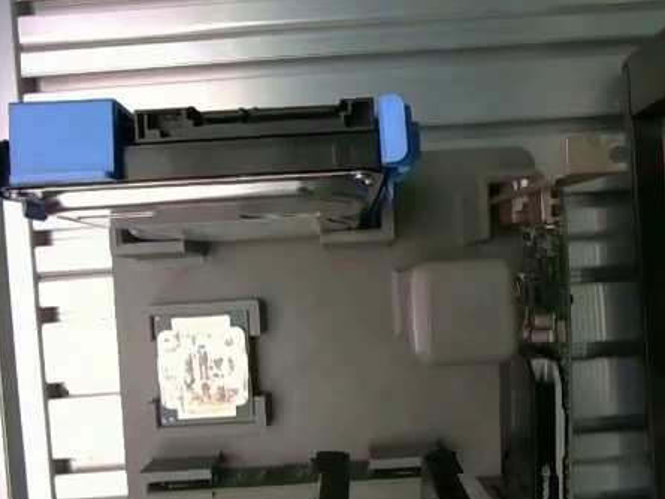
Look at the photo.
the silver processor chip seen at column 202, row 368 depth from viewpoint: 10.8 inches
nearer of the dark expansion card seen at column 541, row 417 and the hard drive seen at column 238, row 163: The hard drive
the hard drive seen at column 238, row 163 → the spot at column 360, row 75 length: 6.9 inches
